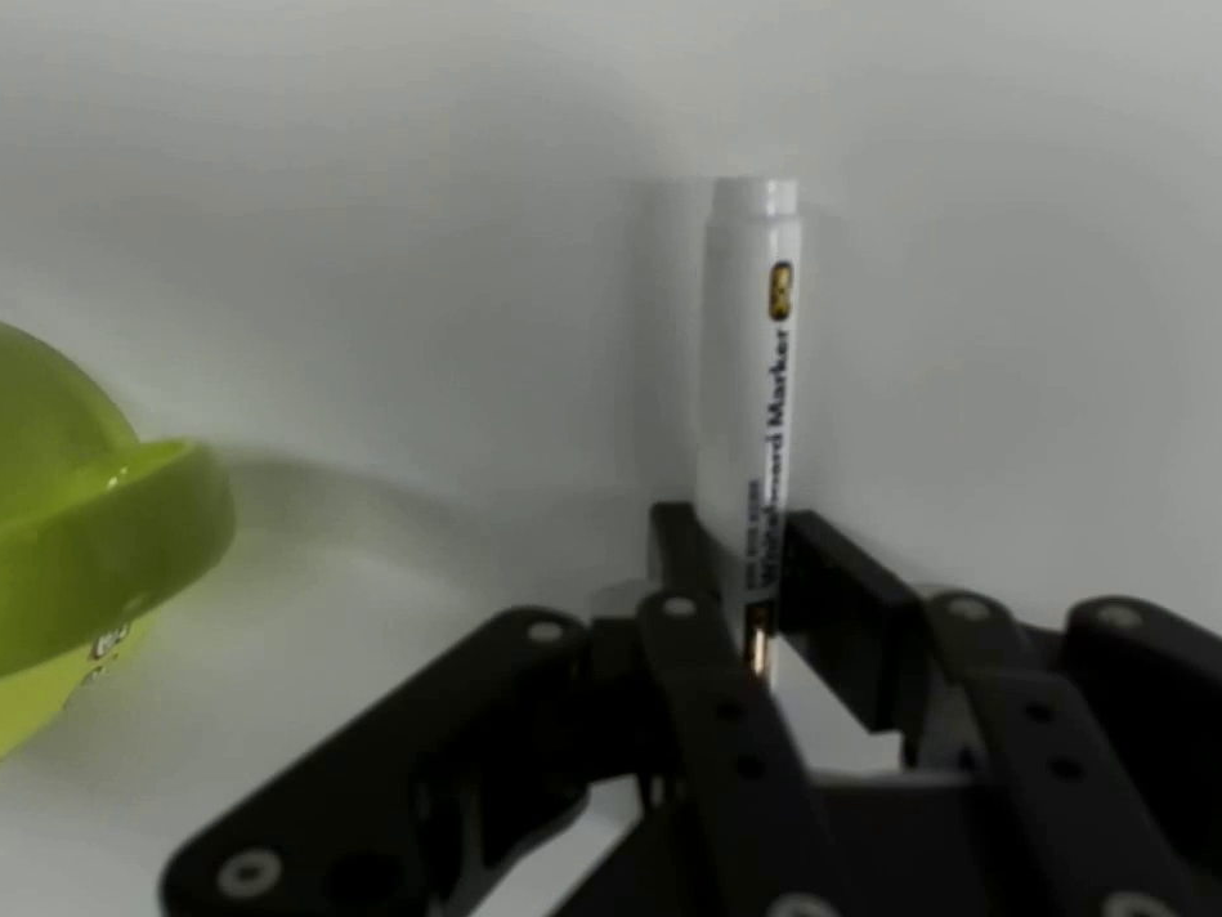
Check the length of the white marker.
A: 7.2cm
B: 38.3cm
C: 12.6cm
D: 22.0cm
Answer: A: 7.2cm
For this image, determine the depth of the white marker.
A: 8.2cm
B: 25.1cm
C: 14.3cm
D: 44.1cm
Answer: C: 14.3cm
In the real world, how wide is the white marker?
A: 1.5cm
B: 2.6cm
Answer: A: 1.5cm
